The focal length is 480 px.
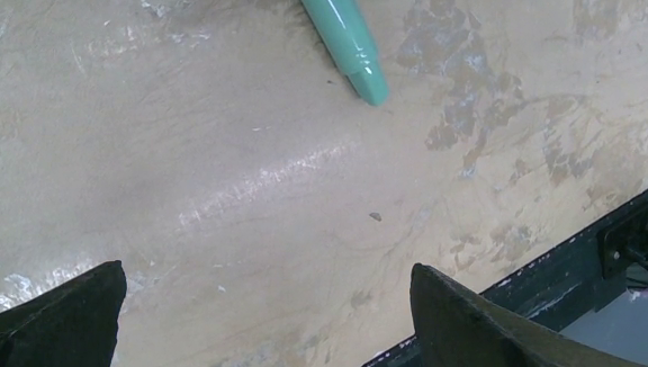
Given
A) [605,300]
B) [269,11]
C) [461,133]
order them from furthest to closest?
[605,300] > [461,133] > [269,11]

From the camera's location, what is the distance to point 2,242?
0.283m

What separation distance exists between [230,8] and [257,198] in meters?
0.137

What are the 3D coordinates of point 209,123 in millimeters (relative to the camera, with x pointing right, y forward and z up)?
(-80, 335, 42)

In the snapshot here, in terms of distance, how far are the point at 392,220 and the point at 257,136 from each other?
0.154 meters

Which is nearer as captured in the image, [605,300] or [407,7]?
[407,7]

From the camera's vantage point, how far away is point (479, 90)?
0.459m

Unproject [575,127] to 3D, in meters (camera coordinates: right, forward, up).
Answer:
(0.273, 0.543, 0.061)

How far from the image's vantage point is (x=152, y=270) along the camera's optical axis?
0.336 metres

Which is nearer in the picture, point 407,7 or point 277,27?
point 277,27

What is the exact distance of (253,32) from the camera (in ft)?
1.105

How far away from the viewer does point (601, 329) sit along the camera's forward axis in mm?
656

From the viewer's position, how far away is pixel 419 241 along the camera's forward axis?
461 mm

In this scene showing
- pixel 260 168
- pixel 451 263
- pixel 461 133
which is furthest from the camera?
pixel 451 263

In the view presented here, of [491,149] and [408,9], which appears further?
[491,149]

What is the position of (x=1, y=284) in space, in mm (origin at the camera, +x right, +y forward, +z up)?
(-203, 288, -63)

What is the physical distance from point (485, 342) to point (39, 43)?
289 mm

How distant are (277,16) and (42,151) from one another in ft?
0.591

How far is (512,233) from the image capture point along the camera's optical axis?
52.9 cm

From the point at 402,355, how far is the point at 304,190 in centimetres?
21.1

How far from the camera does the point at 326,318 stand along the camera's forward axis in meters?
0.426

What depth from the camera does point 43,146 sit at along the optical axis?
0.933 feet
